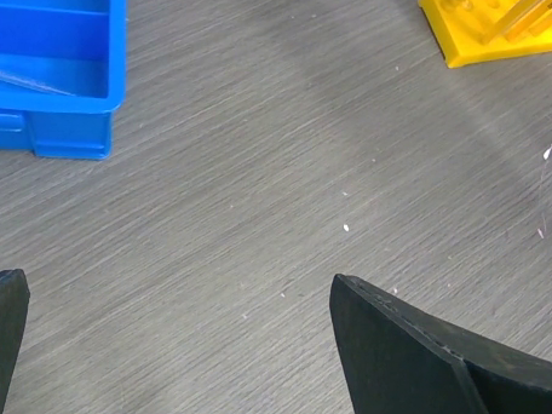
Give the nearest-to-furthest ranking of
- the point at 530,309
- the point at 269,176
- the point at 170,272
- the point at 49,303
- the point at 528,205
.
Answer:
1. the point at 49,303
2. the point at 170,272
3. the point at 269,176
4. the point at 530,309
5. the point at 528,205

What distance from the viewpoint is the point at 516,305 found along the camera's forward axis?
1.541 feet

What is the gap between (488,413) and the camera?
7.9 centimetres

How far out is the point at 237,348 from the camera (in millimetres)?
375

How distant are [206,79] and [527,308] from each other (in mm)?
329

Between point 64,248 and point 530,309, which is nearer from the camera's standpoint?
point 64,248

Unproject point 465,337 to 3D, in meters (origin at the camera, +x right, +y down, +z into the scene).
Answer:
(0.034, 0.024, 0.102)

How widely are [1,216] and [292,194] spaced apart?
22.4 cm

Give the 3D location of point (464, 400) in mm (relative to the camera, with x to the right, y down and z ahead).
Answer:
(28, 29, 84)

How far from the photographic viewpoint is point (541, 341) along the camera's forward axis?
0.466 metres

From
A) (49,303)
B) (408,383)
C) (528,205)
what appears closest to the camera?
(408,383)

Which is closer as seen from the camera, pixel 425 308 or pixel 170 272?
pixel 170 272

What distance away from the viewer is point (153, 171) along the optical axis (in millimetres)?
398

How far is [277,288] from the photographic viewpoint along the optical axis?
40.1cm

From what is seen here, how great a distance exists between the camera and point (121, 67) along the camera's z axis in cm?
32.3

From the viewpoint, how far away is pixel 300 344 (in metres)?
0.393

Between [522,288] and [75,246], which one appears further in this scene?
[522,288]

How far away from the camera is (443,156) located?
19.61 inches

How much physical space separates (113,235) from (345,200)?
0.193 metres

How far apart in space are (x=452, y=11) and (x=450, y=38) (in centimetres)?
2.9

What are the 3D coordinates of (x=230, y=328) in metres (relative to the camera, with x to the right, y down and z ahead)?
(-0.034, 0.088, 0.378)

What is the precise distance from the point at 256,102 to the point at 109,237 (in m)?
0.173
